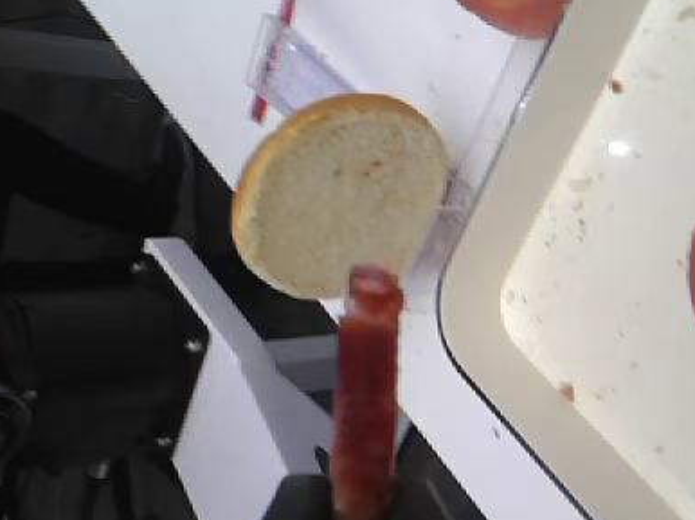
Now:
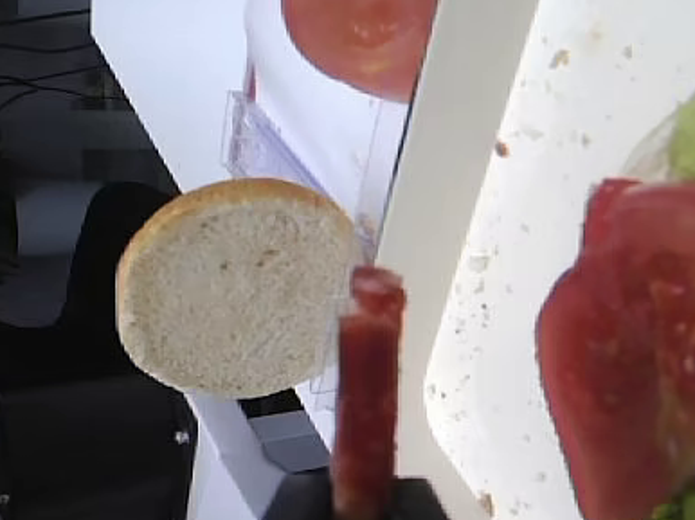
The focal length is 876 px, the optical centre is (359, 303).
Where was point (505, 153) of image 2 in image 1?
[619, 91]
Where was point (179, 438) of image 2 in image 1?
[190, 346]
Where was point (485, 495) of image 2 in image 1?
[566, 385]
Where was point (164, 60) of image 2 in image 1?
out of view
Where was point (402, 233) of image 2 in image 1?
[516, 153]
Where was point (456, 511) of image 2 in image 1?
[539, 396]
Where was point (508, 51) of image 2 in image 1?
[638, 2]
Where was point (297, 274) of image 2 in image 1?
[392, 188]
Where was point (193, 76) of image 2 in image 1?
out of view
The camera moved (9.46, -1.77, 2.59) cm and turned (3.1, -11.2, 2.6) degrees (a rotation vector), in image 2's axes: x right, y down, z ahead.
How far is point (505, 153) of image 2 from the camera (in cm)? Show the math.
Match in image 1: (619, 91)
Lens distortion: small
Corrected for the turn = (619, 91) rotated by (-3.1, 11.2, -2.6) degrees = (805, 109)
Disparity in x = 805 - 505 = 300 px
Pixels from centre = 805 - 359 = 446 px
Depth = (focal length * move right - pixels from centre * move ahead) / disparity = (876 * 9.46 - 446 * 2.59) / 300 = (8286.96 - 1155.14) / 300 = 7131.82 / 300 = 23.8 cm
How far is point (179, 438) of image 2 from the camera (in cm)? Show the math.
Match in image 1: (190, 346)
Lens distortion: small
Corrected for the turn = (190, 346) rotated by (-3.1, 11.2, -2.6) degrees = (366, 396)
Disparity in x = 366 - 179 = 187 px
Pixels from centre = 366 - 359 = 7 px
Depth = (focal length * move right - pixels from centre * move ahead) / disparity = (876 * 9.46 - 7 * 2.59) / 187 = (8286.96 - 18.13) / 187 = 8268.83 / 187 = 44.2 cm
